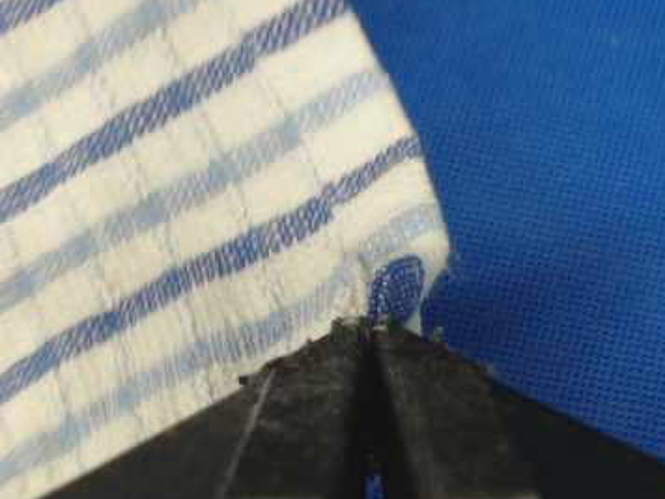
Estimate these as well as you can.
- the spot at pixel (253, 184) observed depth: 20.3 cm
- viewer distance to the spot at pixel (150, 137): 21.1 cm
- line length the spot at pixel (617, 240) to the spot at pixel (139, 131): 8.7 cm
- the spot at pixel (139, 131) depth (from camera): 21.2 cm
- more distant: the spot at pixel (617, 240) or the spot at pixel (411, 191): the spot at pixel (617, 240)
